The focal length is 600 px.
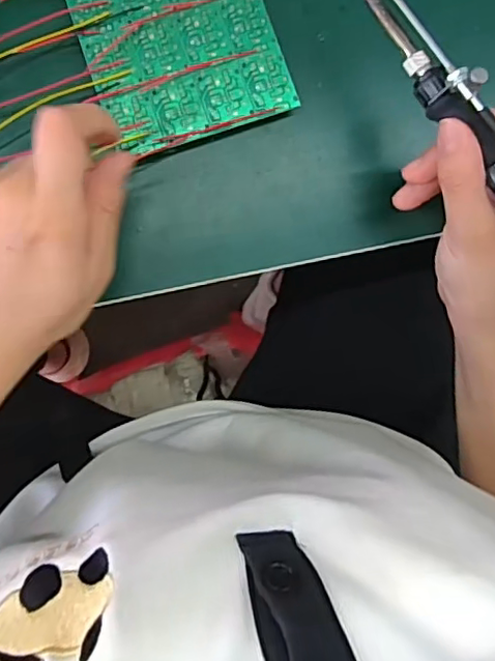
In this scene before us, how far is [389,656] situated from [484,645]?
0.030m

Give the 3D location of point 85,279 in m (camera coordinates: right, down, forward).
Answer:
(-0.070, -0.024, 0.254)

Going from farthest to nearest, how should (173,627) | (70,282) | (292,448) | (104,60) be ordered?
(292,448) > (104,60) > (70,282) > (173,627)

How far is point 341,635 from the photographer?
0.711 ft

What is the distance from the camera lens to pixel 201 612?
0.221m

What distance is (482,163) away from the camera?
0.264 m

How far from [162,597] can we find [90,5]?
271 mm

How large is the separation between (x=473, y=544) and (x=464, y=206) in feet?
0.449

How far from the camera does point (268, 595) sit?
22.4 centimetres

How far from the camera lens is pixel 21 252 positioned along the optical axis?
0.781ft

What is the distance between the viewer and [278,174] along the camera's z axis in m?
0.320

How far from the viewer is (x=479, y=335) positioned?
0.311 m

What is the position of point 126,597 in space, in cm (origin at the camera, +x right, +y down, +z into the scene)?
(-4.0, 8.2, 21.7)

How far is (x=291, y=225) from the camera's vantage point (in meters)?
0.322

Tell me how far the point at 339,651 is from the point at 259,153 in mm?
221

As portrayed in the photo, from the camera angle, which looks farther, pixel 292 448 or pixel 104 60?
pixel 292 448

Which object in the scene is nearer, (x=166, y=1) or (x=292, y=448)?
(x=166, y=1)

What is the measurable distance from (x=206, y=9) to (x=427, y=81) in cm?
12.4

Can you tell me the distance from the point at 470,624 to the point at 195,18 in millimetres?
286

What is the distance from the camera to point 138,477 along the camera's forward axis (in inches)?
12.35

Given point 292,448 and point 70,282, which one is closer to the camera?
point 70,282

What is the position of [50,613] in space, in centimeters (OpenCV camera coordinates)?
(-6.9, 9.4, 23.3)

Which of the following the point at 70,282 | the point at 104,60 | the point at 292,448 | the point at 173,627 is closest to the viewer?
the point at 173,627
